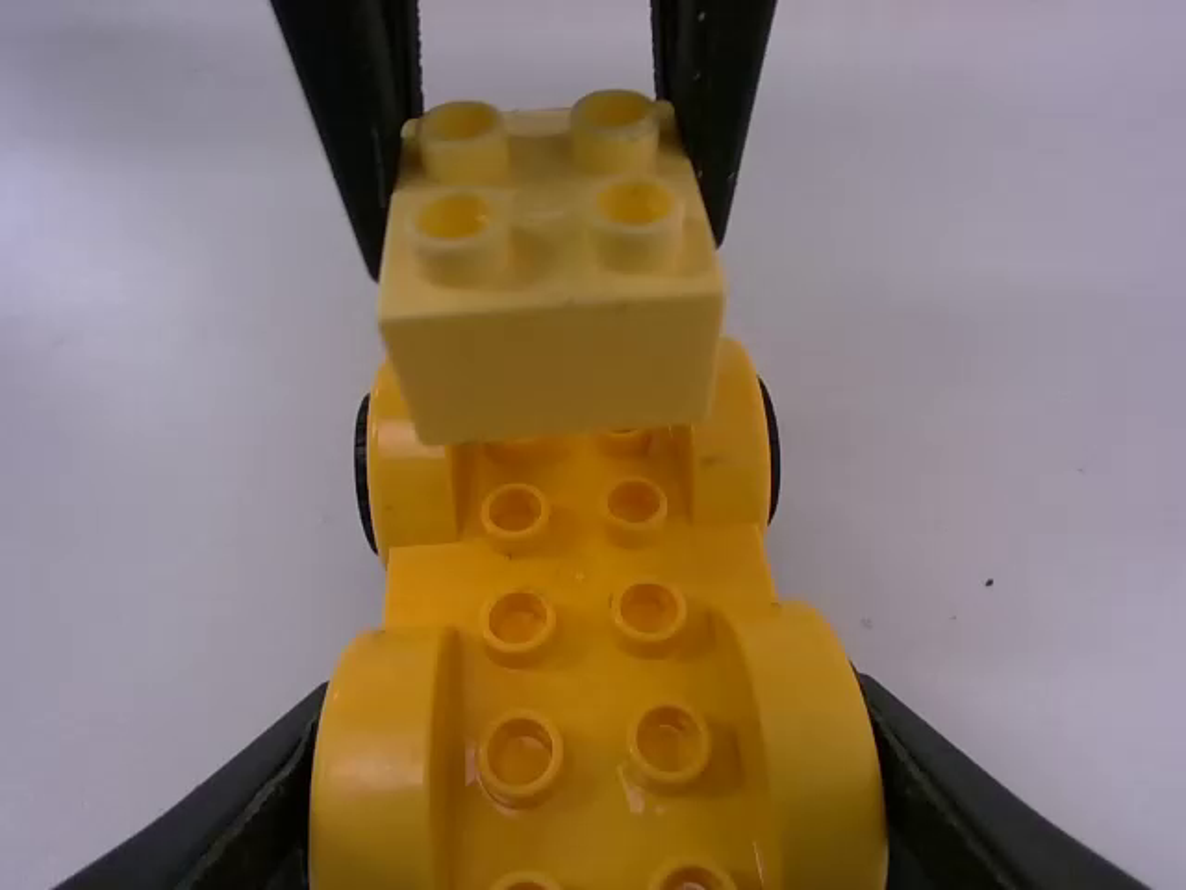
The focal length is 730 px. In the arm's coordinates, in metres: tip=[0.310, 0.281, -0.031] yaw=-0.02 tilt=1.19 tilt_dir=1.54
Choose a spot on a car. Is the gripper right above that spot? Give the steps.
Car: pixel (580, 566)
Going straight down, the gripper lands at: (600, 719)
Gap right in the picture: about -0.003 m
Gap up in the picture: about 0.016 m
Picture right, in the arm's axes = (cos(yaw), sin(yaw)) = (cos(-0.02), sin(-0.02)) = (1.000, -0.020)
Picture up, in the arm's axes = (-sin(yaw), cos(yaw)) = (0.020, 1.000)
Move = gap right * picture right + gap up * picture up = -0.003 * (1.000, -0.020) + 0.016 * (0.020, 1.000) = (-0.003, 0.016) m
New position = tip + move = (0.310, 0.281) + (-0.003, 0.016) = (0.307, 0.297) m
Length of the move = sqrt((-0.003)^2 + 0.016^2) = 0.016 m
Lined up (within 0.02 m)? 0.016 < 0.02, so yes
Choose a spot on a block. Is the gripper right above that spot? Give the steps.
Block: pixel (556, 355)
Going straight down, the gripper lands at: (600, 719)
Gap right in the picture: about -0.005 m
Gap up in the picture: about 0.017 m
Picture right, in the arm's axes = (cos(yaw), sin(yaw)) = (cos(-0.02), sin(-0.02)) = (1.000, -0.020)
Picture up, in the arm's axes = (-sin(yaw), cos(yaw)) = (0.020, 1.000)
Move = gap right * picture right + gap up * picture up = -0.005 * (1.000, -0.020) + 0.017 * (0.020, 1.000) = (-0.005, 0.017) m
New position = tip + move = (0.310, 0.281) + (-0.005, 0.017) = (0.305, 0.298) m
Length of the move = sqrt((-0.005)^2 + 0.017^2) = 0.018 m
Lined up (within 0.02 m)? 0.018 < 0.02, so yes
